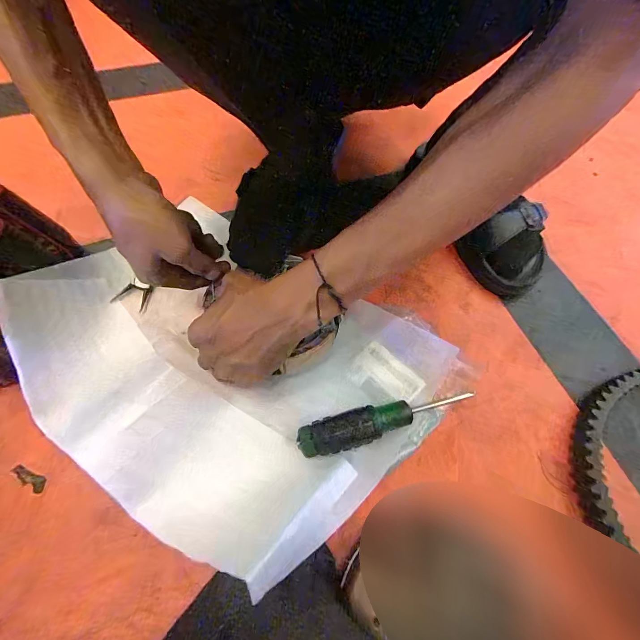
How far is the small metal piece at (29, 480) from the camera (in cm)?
29.9
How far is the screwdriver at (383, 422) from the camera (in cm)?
32.1
